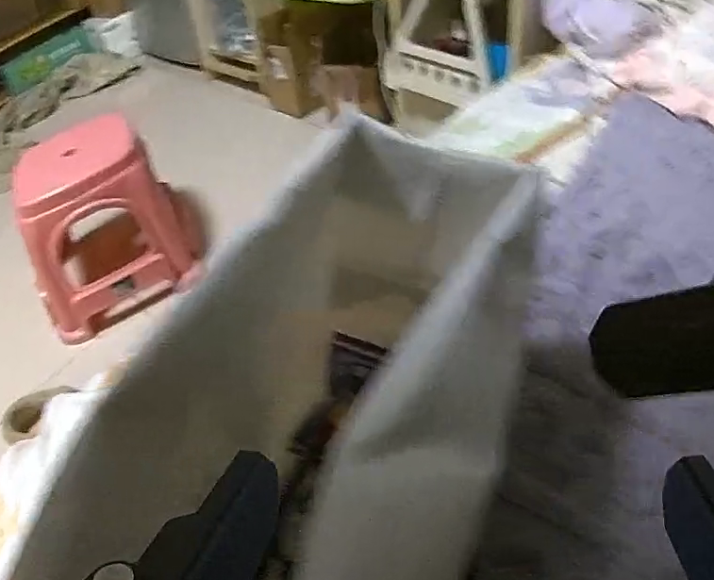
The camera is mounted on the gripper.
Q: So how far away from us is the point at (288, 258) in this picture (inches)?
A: 9.5
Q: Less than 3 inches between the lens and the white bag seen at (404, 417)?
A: no
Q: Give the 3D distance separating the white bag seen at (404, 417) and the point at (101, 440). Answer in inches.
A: 3.9
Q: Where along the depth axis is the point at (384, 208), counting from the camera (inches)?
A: 11.4
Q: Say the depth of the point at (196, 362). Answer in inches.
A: 7.9
